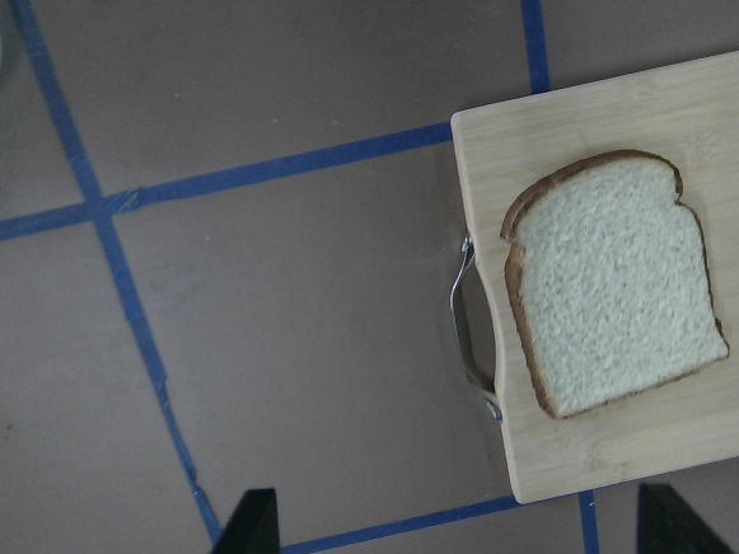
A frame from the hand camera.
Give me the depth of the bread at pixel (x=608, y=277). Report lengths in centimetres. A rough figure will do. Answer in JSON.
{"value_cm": 32}

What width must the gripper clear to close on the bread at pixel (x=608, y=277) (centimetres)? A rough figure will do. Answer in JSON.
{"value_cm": 10}

